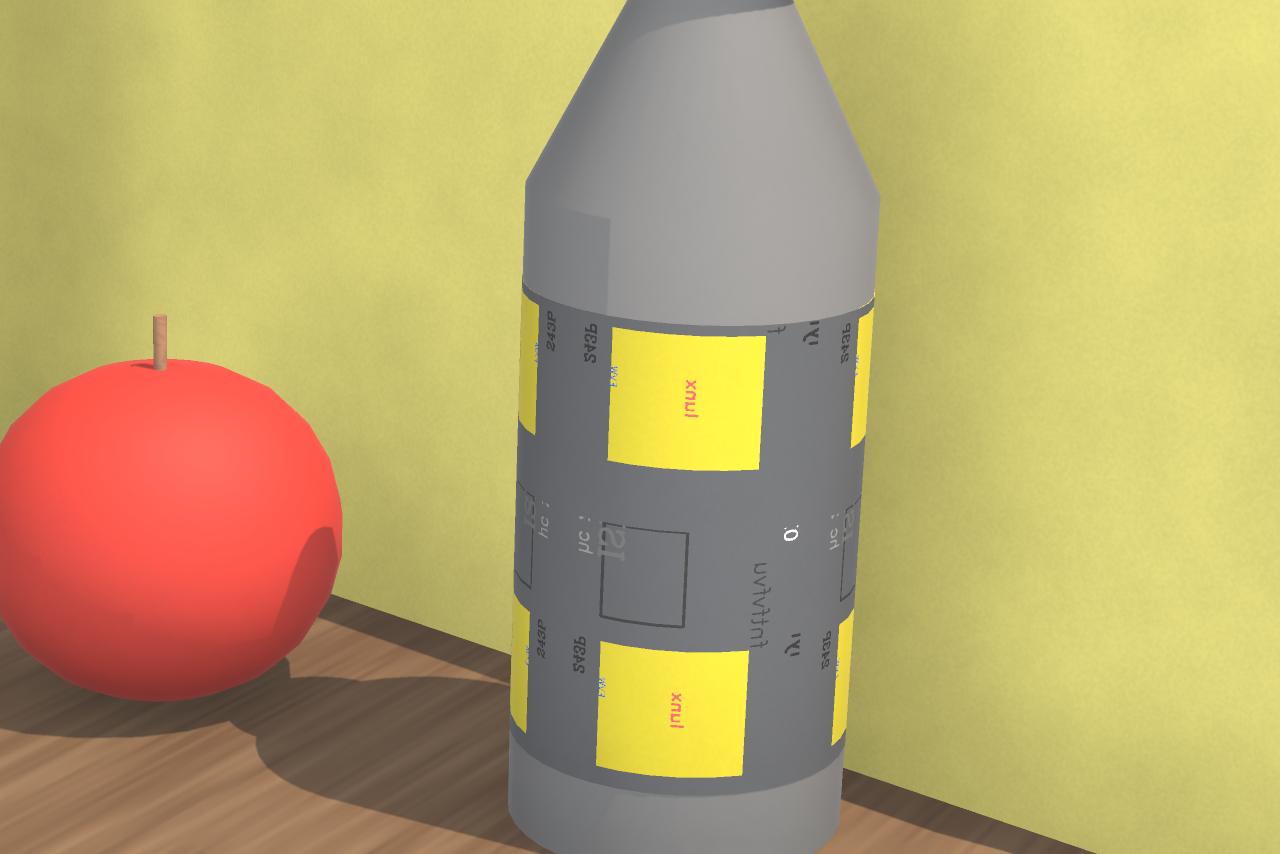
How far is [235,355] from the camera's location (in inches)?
22.72

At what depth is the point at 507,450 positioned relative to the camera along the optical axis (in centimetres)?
53.3

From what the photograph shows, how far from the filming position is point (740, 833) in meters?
0.45

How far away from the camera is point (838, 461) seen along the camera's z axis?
441mm

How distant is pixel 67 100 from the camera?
595 mm

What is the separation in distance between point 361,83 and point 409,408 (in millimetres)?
65

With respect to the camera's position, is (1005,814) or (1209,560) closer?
(1209,560)

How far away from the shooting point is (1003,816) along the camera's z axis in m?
0.48

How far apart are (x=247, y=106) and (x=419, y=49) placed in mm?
51

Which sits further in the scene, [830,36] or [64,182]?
[64,182]

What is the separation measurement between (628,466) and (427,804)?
8.1 cm

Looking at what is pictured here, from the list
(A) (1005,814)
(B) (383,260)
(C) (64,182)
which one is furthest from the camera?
(C) (64,182)

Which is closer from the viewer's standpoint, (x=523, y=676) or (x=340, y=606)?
(x=523, y=676)

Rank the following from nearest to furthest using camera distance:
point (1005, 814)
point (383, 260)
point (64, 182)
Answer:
point (1005, 814)
point (383, 260)
point (64, 182)

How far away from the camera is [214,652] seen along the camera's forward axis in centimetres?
49.1

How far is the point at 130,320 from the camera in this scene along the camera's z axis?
0.60 meters

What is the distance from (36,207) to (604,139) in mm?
224

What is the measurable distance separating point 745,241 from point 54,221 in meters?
0.24

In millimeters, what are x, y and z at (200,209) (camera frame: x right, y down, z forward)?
(-93, -46, 575)

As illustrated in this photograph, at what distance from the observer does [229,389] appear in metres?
0.50

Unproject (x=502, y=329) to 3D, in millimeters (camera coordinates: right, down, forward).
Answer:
(-27, -19, 527)

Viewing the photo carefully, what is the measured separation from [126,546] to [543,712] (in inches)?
3.28

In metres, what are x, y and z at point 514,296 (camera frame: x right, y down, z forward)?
(-0.024, -0.025, 0.524)
